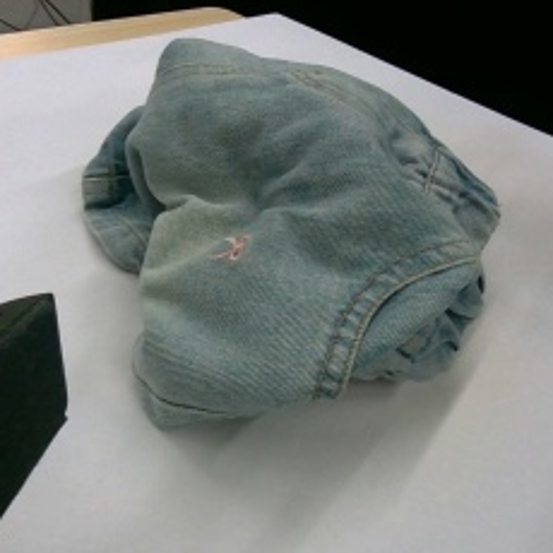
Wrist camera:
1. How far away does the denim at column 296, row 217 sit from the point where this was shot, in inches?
7.8 in
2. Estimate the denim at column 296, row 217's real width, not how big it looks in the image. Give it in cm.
19.5 cm
